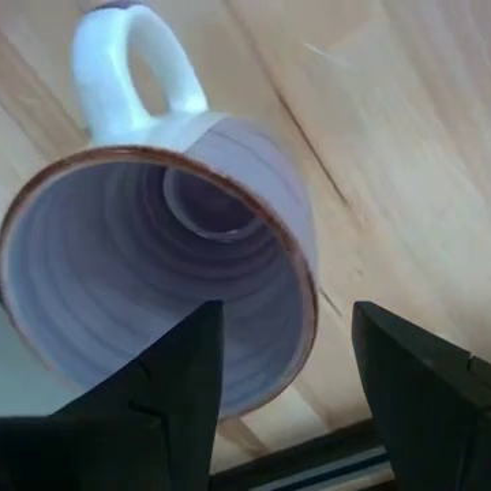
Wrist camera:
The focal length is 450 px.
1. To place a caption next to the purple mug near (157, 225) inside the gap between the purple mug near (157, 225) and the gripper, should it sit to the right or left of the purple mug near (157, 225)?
right
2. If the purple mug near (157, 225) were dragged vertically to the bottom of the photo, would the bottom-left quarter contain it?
yes
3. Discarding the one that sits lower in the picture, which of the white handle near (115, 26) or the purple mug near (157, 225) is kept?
the white handle
